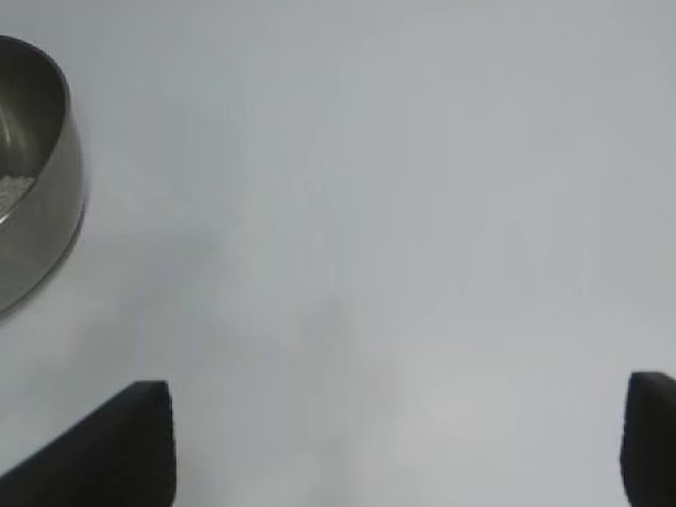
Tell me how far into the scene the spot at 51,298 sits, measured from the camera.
42.6 cm.
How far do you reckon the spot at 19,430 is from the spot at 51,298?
8.1 cm.
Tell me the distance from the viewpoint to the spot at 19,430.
37.4 cm.
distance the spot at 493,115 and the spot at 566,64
7.6 cm.
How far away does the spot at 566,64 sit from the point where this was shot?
51.1 cm.
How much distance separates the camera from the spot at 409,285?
40.4 cm.
